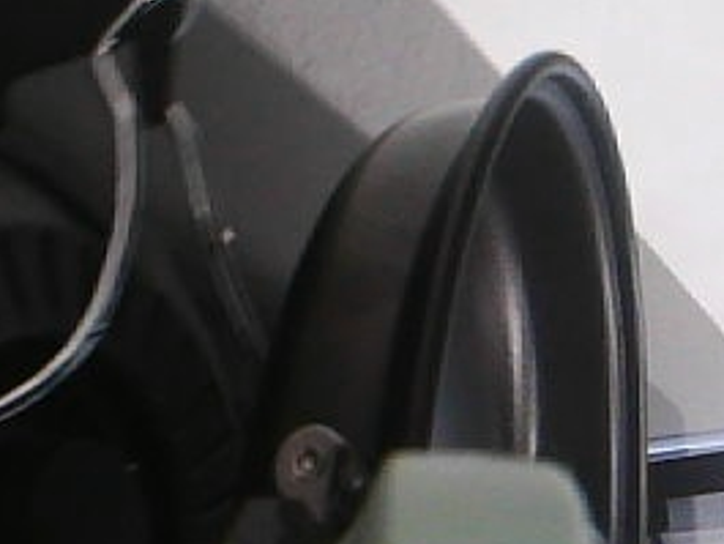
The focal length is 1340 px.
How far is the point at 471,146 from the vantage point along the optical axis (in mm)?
174

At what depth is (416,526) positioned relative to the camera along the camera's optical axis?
0.325 feet

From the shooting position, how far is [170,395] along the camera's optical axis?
0.276m

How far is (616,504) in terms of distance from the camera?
27.5 centimetres

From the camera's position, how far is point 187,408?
11.04 inches

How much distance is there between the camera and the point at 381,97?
49.6 cm

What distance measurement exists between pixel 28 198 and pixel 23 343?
4.6 centimetres

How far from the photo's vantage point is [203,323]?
302 millimetres

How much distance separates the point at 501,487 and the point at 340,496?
0.044 meters

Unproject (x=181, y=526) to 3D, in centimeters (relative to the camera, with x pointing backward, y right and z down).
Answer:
(-26.9, -3.6, 5.1)

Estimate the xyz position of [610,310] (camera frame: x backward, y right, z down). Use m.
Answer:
(-0.276, 0.052, 0.008)

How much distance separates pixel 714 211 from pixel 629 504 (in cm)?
52.3

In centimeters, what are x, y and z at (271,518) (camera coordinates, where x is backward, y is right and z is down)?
(-12.1, -0.8, 2.2)

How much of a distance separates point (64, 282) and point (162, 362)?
0.101 ft

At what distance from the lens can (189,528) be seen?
0.270m

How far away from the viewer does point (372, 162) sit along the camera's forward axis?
180 mm
